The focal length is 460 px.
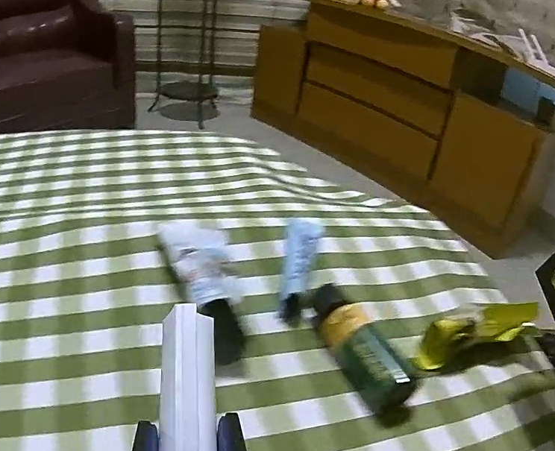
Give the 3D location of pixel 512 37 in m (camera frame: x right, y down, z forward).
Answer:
(0.974, -0.798, 1.578)

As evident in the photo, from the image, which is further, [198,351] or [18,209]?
[18,209]

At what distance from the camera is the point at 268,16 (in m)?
2.151

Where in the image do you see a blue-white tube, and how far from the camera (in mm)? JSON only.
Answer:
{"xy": [199, 268], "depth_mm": 218}

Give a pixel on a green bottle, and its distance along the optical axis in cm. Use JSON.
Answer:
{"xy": [367, 354], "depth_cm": 19.5}

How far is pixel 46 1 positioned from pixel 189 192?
2085mm

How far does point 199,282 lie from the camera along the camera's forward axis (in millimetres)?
203

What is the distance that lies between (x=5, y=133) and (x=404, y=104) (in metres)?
1.470

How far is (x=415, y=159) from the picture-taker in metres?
1.640

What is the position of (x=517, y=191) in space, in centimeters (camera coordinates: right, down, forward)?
(79.4, -14.6, 137.1)

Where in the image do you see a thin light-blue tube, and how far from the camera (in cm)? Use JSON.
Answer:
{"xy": [298, 261], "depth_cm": 24.9}

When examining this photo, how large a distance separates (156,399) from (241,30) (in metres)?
2.243

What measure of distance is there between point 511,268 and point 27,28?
2.181 m

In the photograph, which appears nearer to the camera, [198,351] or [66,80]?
[198,351]

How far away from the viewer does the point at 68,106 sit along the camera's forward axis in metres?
1.658

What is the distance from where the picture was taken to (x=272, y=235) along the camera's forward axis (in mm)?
286

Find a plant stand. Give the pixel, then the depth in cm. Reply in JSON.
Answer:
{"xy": [195, 0], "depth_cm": 198.5}

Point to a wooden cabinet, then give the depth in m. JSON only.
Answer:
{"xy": [412, 112], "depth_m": 1.591}

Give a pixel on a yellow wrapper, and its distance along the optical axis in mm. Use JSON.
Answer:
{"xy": [475, 332], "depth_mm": 219}

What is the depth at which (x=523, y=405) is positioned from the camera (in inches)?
7.99

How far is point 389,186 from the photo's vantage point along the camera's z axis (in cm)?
176.7

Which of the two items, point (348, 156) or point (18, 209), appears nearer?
point (18, 209)

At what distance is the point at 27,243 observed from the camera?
0.250 meters
